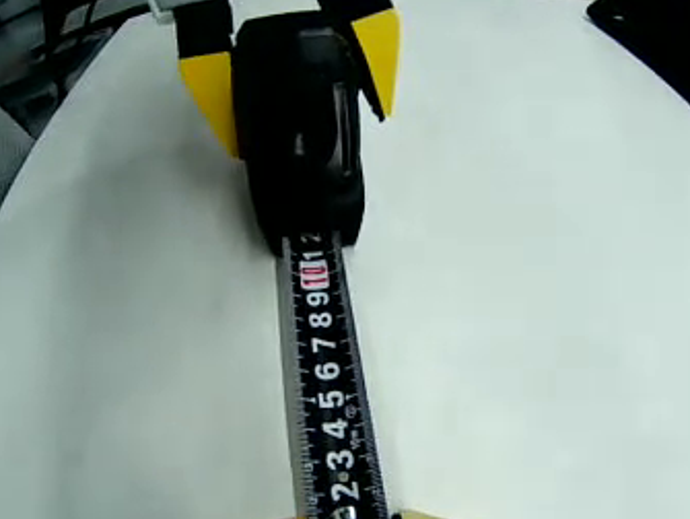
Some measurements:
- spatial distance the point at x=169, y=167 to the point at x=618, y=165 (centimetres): 26.9
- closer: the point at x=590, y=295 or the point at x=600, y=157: point at x=590, y=295
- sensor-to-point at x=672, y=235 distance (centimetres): 19.6
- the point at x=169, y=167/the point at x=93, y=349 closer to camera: point at x=93, y=349
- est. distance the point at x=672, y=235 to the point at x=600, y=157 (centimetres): 6.8
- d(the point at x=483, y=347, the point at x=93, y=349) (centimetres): 15.8
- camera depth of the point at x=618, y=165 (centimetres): 23.1
